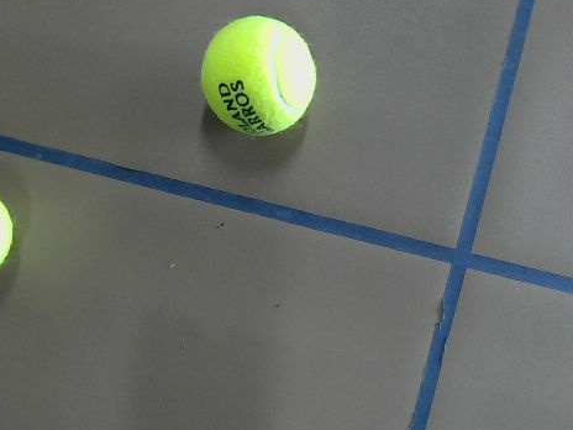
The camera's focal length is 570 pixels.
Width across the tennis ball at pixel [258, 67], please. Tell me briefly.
For the tennis ball at pixel [258, 67], the width is 65 mm.
